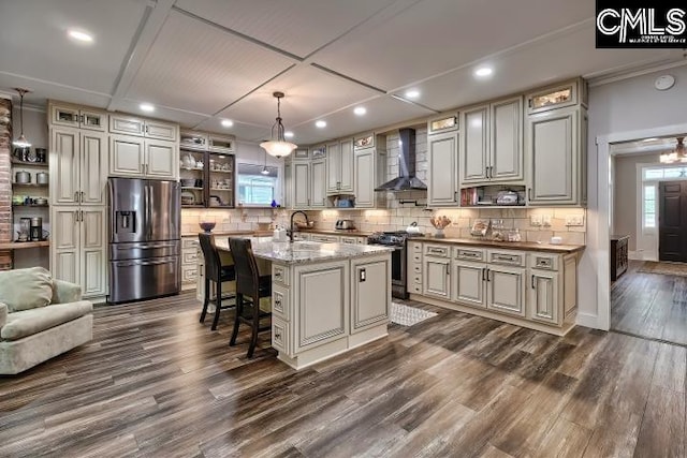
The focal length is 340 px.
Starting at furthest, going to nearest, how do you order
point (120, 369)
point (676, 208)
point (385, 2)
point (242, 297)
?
point (676, 208)
point (242, 297)
point (120, 369)
point (385, 2)

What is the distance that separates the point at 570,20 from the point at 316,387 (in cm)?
325

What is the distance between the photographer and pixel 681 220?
7711 millimetres

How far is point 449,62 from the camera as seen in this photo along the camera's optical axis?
321cm

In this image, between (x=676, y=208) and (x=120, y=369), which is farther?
(x=676, y=208)

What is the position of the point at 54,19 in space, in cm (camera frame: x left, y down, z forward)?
(214, -155, 253)

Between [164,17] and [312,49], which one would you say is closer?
[164,17]

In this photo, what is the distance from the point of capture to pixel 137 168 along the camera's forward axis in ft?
16.5

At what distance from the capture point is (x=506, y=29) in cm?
261

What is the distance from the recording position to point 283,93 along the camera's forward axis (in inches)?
159

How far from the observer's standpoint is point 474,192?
15.0ft

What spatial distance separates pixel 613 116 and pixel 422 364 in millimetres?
3237

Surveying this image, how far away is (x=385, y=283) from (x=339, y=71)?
217 centimetres

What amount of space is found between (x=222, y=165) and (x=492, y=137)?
458cm

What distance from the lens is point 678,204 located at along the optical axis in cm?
777

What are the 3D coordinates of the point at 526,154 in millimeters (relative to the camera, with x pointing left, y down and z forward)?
(-2095, -848, 3914)

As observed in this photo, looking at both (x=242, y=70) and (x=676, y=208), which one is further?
(x=676, y=208)

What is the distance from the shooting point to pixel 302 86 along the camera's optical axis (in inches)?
149

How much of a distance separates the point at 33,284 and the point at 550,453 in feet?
13.5

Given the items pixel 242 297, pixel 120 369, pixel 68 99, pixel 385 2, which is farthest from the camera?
pixel 68 99

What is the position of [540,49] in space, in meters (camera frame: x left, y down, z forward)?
(-1.69, -1.54, 2.93)

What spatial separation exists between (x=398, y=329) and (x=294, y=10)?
121 inches

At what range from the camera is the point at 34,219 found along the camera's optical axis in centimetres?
448
